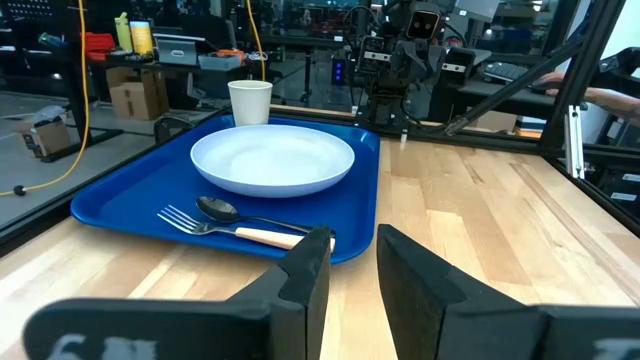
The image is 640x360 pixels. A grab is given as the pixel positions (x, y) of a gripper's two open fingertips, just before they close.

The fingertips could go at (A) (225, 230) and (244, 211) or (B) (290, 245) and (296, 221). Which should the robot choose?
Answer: A

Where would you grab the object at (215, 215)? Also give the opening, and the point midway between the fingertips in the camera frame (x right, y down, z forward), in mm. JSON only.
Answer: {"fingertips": [[223, 232], [239, 209]], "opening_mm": 50, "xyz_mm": [-108, 45, 386]}

